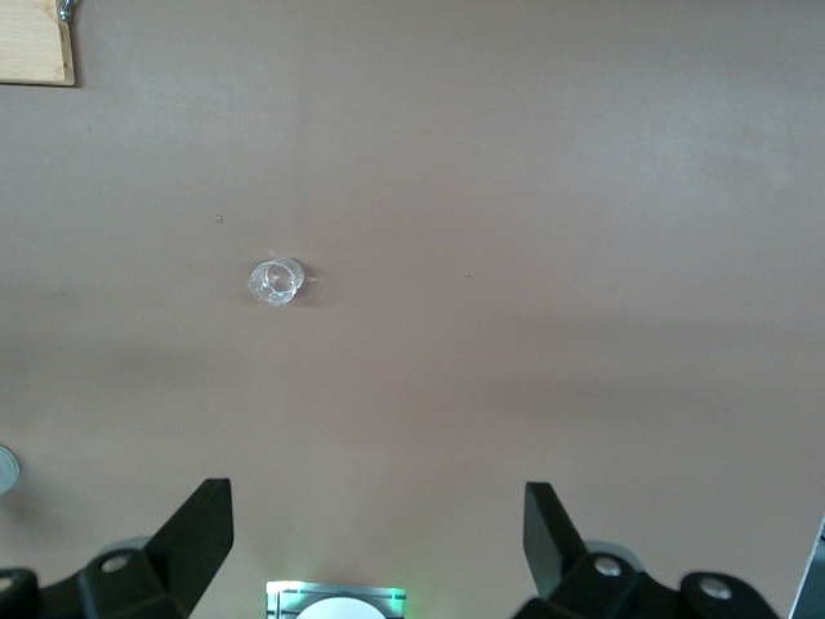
[request] Not the length, the width: how wide is the tumbler @ [277, 283]?
A: 6.5 cm
B: 14.3 cm
[reply] A
